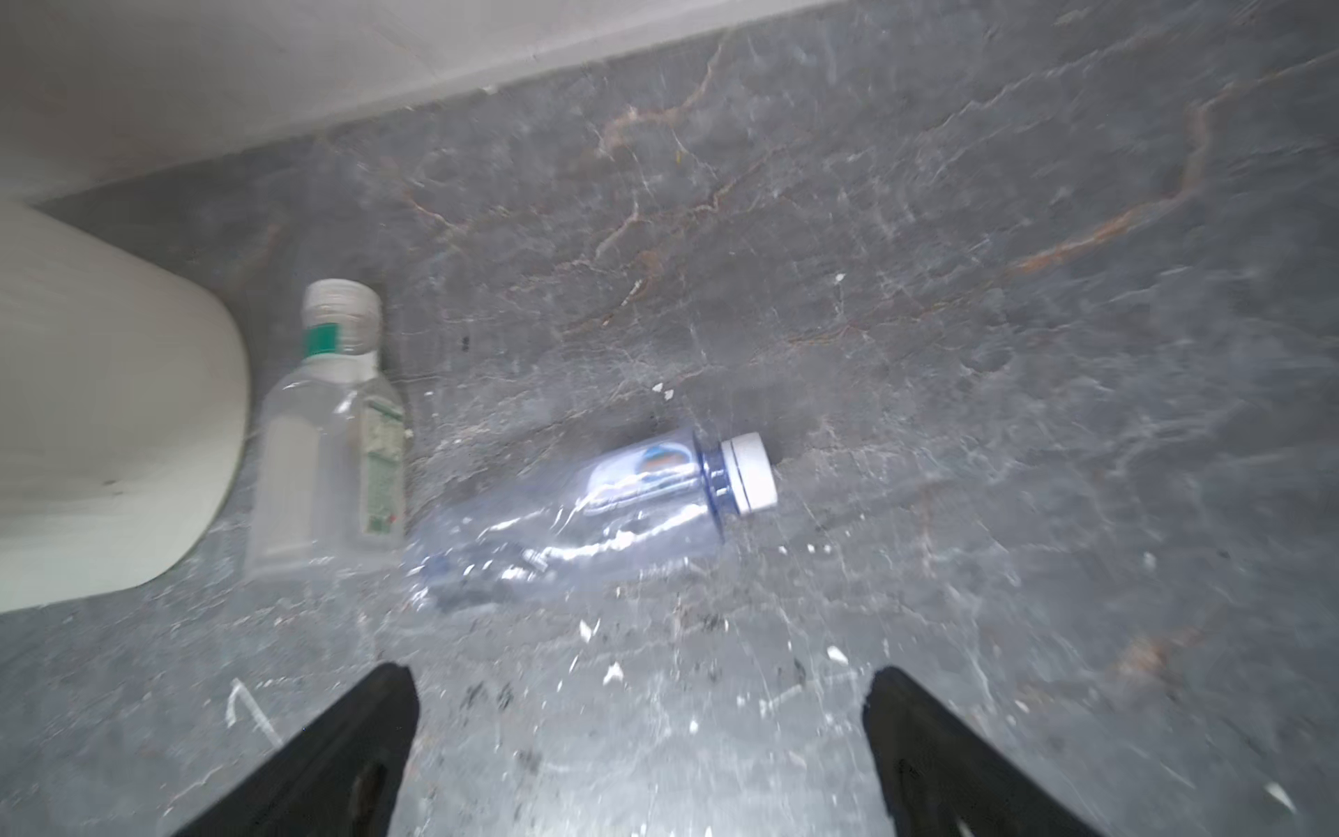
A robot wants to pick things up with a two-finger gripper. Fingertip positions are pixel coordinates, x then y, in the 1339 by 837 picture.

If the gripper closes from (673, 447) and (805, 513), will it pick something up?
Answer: No

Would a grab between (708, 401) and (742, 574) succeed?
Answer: Yes

